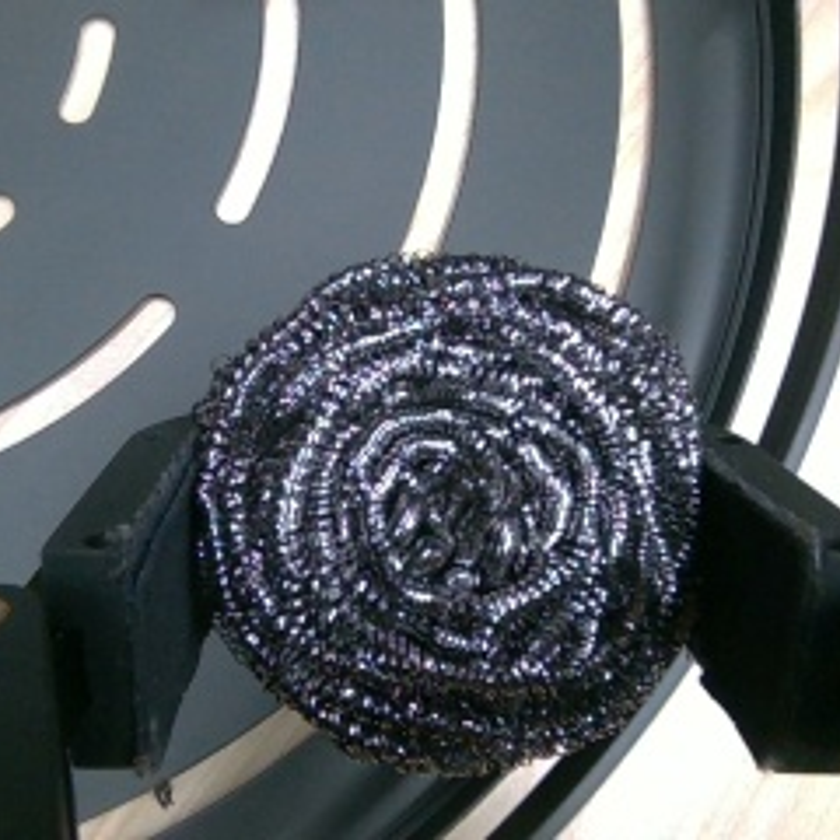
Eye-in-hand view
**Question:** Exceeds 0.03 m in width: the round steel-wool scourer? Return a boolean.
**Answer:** true

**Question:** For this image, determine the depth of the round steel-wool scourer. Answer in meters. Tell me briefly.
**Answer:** The round steel-wool scourer is at a depth of 0.080 m.

